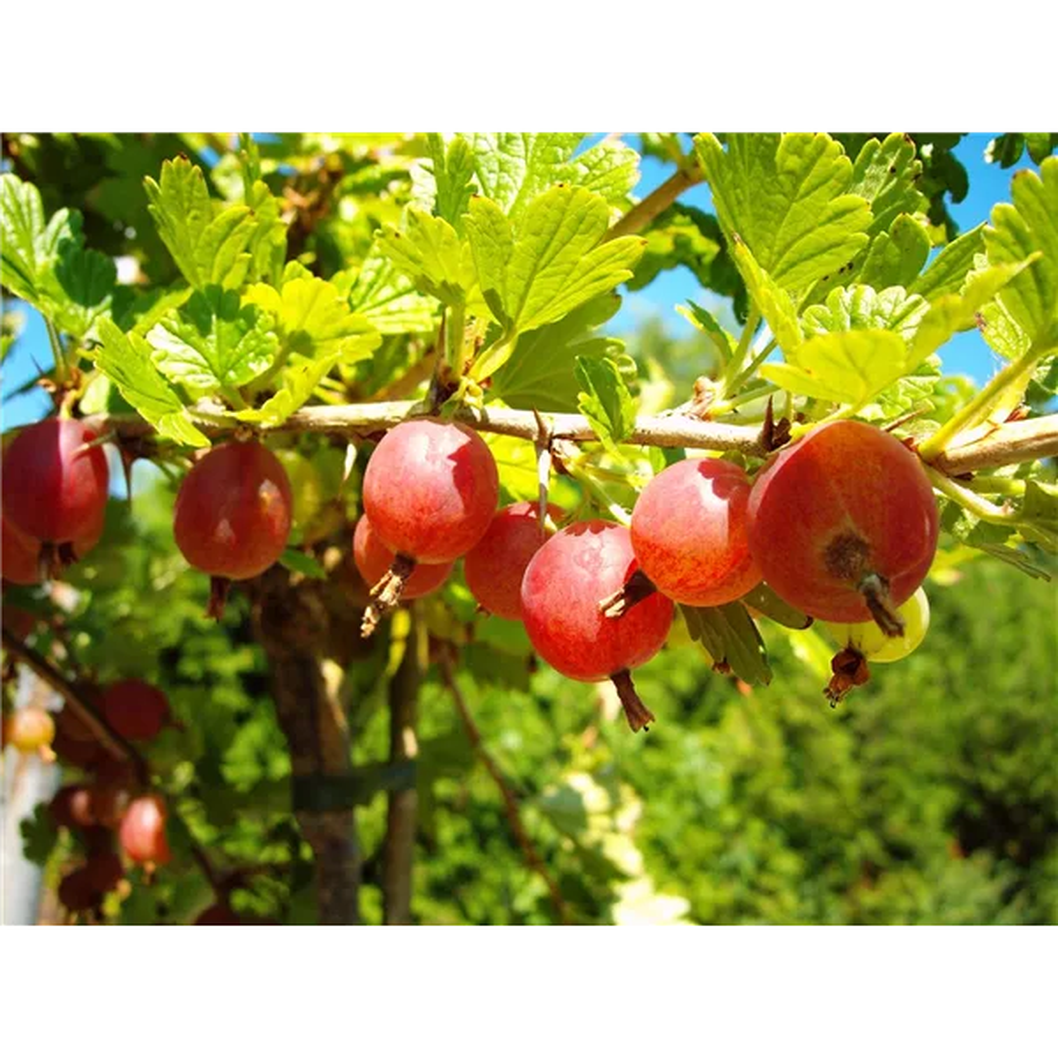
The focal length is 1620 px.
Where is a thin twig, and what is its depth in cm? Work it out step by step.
Pixel: (471, 417)
Edges: (90, 417), (757, 432)
Span in pixels = sqrt((757 - 90)^2 + (432 - 417)^2) = 667 px
Physical span ≈ 9.9 cm
Distance from the camera = focal length * physical span / span in pixels = 1620 * 9.9 / 667 = 24.0 cm
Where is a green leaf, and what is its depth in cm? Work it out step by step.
Pixel: (789, 203)
Edges: (700, 133), (850, 260)
Span in pixels = sqrt((850 - 700)^2 + (260 - 133)^2) = 197 px
Physical span ≈ 2.8 cm
Distance from the camera = focal length * physical span / span in pixels = 1620 * 2.8 / 197 = 23.0 cm
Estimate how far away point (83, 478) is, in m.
0.267
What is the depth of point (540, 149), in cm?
25.2
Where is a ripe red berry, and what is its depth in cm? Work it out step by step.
Pixel: (427, 501)
Edges: (365, 635), (455, 424)
Span in pixels = sqrt((455 - 365)^2 + (635 - 424)^2) = 229 px
Physical span ≈ 3.2 cm
Distance from the camera = focal length * physical span / span in pixels = 1620 * 3.2 / 229 = 22.6 cm
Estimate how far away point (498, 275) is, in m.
0.230
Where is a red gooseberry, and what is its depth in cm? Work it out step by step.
Pixel: (581, 616)
Edges: (559, 531), (640, 727)
Span in pixels = sqrt((640 - 559)^2 + (727 - 531)^2) = 212 px
Physical span ≈ 2.9 cm
Distance from the camera = focal length * physical span / span in pixels = 1620 * 2.9 / 212 = 22.2 cm
